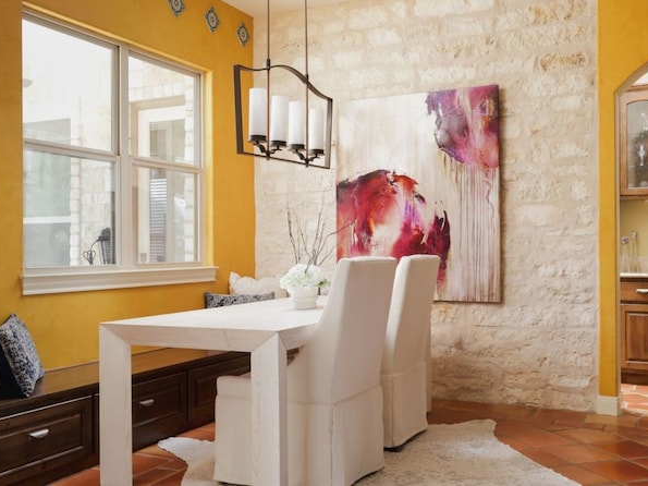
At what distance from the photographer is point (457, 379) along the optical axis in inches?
196

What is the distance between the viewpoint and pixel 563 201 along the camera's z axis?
15.3 feet

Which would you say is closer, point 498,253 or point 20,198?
point 20,198

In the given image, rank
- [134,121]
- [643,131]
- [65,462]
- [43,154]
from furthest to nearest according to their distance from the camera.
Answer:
[643,131] > [134,121] > [43,154] > [65,462]

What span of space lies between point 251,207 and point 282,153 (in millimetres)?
532

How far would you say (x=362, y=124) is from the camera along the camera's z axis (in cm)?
528

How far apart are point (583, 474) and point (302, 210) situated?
3.03 m

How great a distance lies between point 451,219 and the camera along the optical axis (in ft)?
16.3

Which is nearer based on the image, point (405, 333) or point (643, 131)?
point (405, 333)

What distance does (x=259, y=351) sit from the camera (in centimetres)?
283

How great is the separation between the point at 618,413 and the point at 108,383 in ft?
10.6

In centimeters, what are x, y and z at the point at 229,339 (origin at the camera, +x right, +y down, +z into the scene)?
(-40, 41, 290)

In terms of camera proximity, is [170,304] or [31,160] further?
[170,304]

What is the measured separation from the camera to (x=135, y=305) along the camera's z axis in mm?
4519

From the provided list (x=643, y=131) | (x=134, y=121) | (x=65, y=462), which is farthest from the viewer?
(x=643, y=131)

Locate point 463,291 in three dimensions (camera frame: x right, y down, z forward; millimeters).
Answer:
(993, 345, 4912)

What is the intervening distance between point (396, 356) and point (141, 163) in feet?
7.27

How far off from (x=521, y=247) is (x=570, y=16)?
62.5 inches

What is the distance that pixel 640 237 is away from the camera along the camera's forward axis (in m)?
6.21

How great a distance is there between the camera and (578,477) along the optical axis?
327cm

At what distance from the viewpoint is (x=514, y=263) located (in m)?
4.81

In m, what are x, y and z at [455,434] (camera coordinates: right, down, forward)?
(0.77, 1.12, 4.03)

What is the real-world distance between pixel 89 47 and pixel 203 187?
1402mm
